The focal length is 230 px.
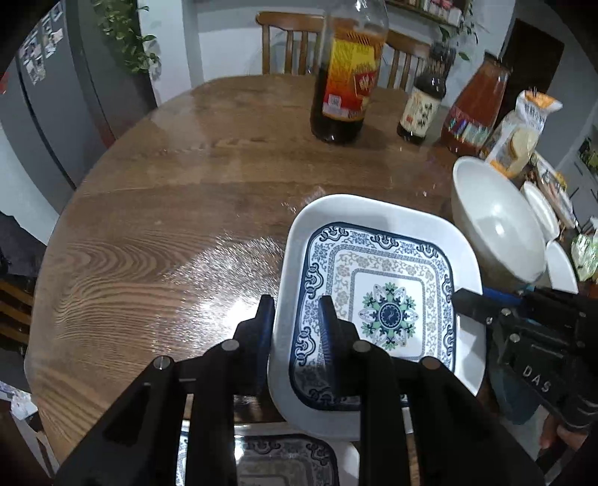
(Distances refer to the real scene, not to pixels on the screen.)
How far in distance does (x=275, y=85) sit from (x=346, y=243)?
352mm

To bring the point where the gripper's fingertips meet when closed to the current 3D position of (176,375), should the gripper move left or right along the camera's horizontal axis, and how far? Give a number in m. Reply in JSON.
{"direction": "left", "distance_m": 0.045}

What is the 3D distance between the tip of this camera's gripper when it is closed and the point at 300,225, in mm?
47

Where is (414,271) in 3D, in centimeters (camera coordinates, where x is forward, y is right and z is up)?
(14.8, 8.1, -1.9)

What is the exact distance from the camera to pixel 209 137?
24.4 centimetres

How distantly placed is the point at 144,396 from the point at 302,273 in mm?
107

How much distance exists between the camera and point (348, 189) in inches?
8.43

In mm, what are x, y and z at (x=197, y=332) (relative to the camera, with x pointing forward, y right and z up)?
(137, -70, -60)

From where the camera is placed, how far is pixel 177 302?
0.146 meters

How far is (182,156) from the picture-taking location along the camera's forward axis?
225 mm

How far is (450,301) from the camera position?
0.140 meters

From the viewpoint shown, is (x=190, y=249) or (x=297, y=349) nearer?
(x=297, y=349)

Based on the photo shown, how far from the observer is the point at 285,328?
0.115 metres

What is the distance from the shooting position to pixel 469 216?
0.447 ft

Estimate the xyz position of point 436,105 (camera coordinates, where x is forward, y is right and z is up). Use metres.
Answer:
(0.215, 0.174, 0.179)

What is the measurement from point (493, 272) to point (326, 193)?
167 millimetres

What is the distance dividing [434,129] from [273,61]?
917mm

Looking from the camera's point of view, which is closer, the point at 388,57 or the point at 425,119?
the point at 425,119

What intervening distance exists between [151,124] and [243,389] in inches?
14.86

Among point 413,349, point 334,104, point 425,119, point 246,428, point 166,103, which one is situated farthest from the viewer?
point 166,103

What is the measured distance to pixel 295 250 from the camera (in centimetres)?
13.5

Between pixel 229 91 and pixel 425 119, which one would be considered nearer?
pixel 425 119

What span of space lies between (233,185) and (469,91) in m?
0.345

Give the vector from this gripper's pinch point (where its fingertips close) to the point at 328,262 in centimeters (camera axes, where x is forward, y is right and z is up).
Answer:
(1.3, 1.8, 2.4)

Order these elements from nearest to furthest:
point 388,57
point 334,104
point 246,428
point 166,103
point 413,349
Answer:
1. point 246,428
2. point 413,349
3. point 334,104
4. point 166,103
5. point 388,57

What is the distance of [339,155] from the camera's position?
0.241 m

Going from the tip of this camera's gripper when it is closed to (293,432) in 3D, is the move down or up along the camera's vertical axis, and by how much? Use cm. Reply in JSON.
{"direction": "down", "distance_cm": 7.4}
